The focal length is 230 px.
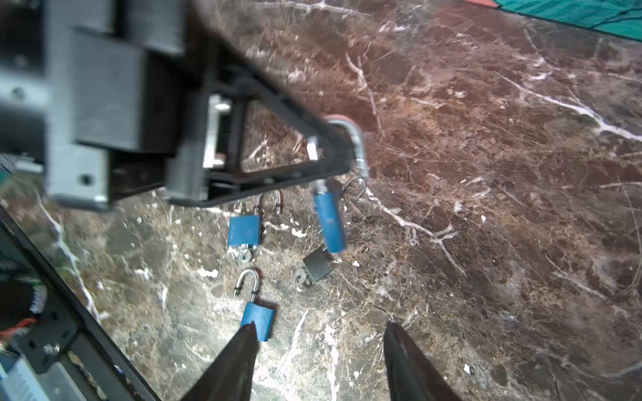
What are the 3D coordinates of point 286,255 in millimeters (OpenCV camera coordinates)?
(-43, 60, 299)

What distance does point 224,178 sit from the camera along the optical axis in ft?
0.314

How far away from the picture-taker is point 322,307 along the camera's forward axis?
0.274 meters

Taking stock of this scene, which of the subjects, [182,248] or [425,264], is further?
[182,248]

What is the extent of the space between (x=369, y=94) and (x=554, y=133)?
9.70 inches

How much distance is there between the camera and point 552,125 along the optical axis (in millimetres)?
295

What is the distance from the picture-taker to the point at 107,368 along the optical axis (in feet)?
0.954

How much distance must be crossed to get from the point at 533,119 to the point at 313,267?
1.138ft

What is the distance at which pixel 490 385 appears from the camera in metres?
0.227

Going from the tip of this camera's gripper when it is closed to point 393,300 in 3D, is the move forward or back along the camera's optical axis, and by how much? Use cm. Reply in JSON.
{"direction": "forward", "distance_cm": 16.9}

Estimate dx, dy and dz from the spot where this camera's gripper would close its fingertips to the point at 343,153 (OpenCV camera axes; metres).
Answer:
(0.014, -0.077, 0.024)

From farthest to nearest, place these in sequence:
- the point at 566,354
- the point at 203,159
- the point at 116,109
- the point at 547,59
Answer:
the point at 547,59
the point at 566,354
the point at 203,159
the point at 116,109

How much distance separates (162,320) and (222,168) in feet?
1.005

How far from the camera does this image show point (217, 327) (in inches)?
11.26

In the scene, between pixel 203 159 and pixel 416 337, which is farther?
pixel 416 337

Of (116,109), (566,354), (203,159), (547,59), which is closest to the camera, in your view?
(116,109)

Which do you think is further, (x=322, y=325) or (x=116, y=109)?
(x=322, y=325)

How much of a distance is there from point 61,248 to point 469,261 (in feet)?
1.966

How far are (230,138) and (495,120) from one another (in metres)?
0.362

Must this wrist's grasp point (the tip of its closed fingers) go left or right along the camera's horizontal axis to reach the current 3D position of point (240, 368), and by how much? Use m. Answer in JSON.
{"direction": "left", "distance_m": 0.025}

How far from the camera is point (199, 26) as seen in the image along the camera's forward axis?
0.256 feet

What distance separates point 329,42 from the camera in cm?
40.2

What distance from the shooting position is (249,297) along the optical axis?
11.46 inches

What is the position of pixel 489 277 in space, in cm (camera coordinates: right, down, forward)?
(19.4, 7.4, 25.5)

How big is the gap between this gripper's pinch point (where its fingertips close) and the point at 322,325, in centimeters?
19.1

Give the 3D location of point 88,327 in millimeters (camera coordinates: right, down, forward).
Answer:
(-322, 156, 313)

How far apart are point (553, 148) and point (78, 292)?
2.244 ft
